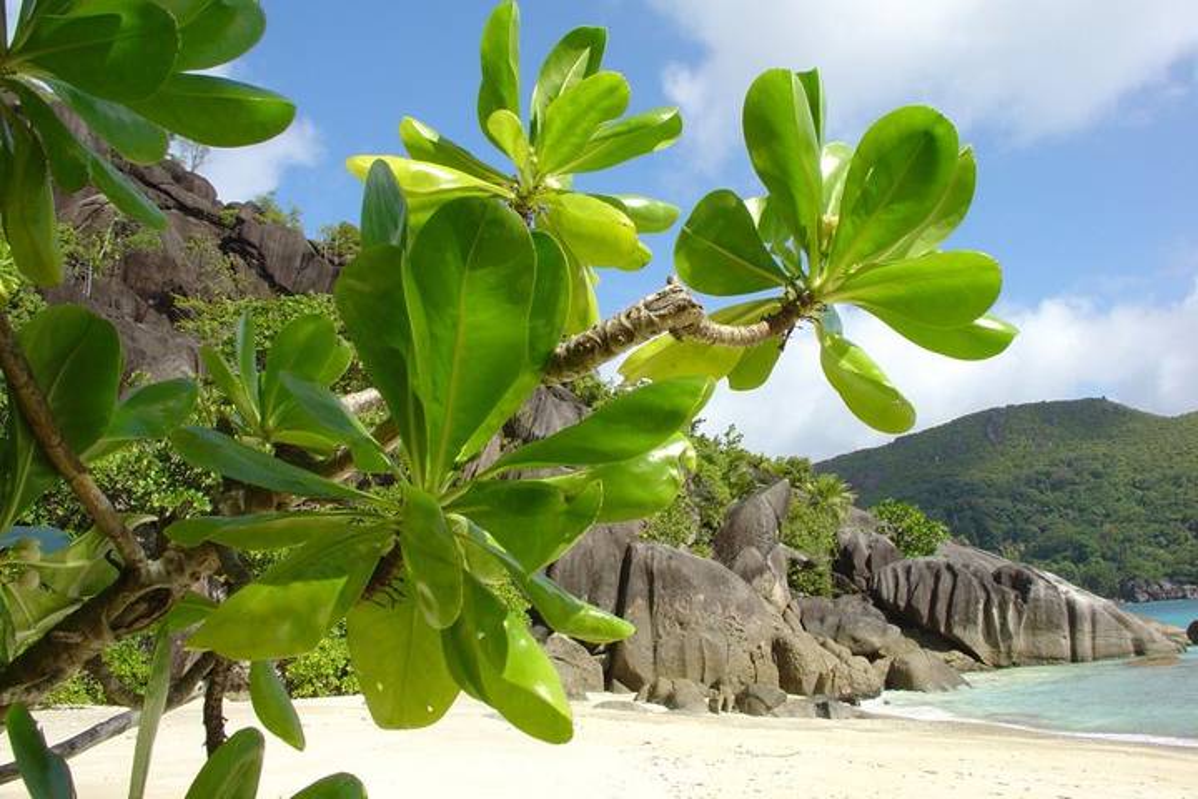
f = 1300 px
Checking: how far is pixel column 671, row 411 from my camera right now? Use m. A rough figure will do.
0.68 m

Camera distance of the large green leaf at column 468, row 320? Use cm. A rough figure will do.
68 cm

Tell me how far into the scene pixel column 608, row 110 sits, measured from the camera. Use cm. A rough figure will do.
73 cm

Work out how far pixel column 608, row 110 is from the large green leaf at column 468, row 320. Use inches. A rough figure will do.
6 in

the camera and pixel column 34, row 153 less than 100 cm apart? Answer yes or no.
yes

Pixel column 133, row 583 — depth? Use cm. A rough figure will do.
69 cm

